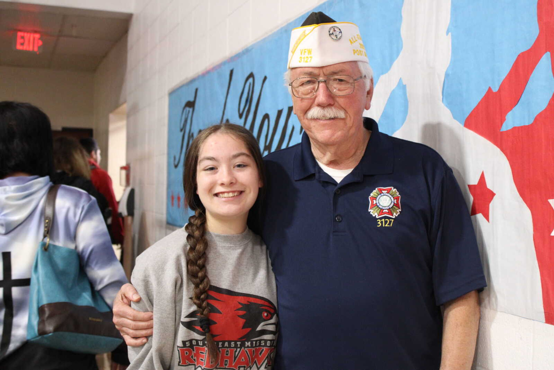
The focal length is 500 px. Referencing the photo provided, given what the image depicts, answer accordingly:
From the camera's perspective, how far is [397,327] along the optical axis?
115cm

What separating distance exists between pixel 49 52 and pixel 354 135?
21.3 ft

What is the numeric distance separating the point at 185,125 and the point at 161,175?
2.54 ft

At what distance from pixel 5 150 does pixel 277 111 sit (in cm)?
107

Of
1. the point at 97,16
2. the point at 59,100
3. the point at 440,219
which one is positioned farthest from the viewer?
the point at 59,100

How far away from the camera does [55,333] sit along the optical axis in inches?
54.7

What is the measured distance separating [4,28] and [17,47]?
238 mm

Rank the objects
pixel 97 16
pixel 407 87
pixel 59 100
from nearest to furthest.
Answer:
pixel 407 87
pixel 97 16
pixel 59 100

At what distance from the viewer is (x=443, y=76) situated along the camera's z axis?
1.29 meters

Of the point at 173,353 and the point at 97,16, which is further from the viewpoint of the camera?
the point at 97,16

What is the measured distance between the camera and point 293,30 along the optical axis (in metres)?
1.38

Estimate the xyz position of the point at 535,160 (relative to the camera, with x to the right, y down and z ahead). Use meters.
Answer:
(0.55, -0.05, 1.05)

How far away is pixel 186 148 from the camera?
10.5 ft

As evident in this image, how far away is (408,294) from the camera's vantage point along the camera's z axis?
45.4 inches

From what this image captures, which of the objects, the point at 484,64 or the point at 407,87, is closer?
the point at 484,64

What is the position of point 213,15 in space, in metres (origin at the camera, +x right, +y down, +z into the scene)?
(-0.37, -0.99, 2.90)

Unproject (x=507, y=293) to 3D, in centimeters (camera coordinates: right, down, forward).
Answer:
(52, 25, 113)

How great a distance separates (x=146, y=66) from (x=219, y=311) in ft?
12.2

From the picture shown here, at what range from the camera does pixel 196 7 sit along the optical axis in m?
3.17

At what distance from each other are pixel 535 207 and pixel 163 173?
10.3ft

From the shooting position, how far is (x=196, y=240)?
1240mm

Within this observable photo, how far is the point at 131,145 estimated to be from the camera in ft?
16.8

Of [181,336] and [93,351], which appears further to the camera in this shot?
[93,351]
